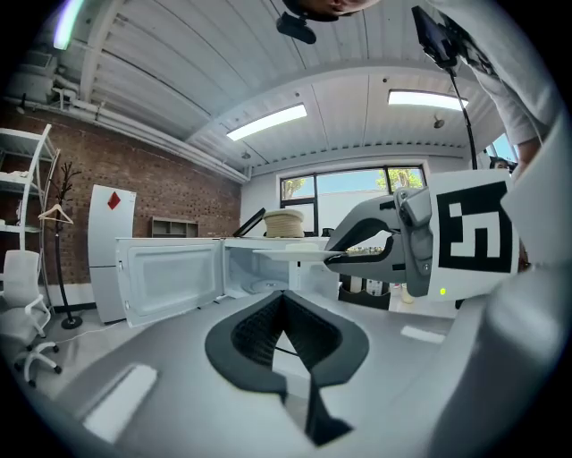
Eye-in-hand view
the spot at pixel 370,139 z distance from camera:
2.05 meters
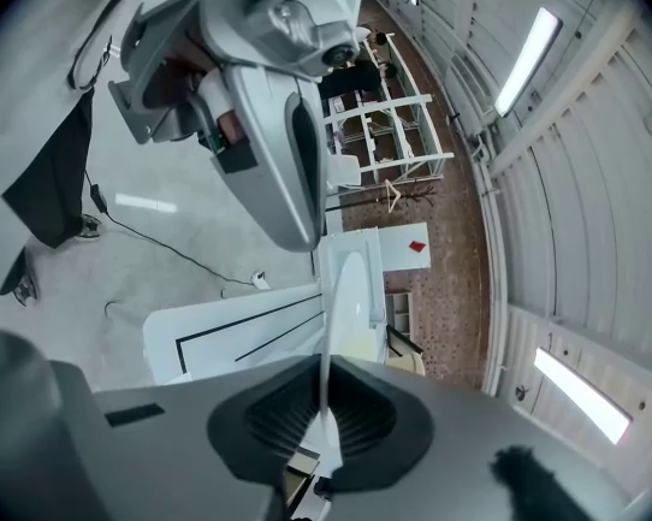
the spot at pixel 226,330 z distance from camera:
0.32 meters
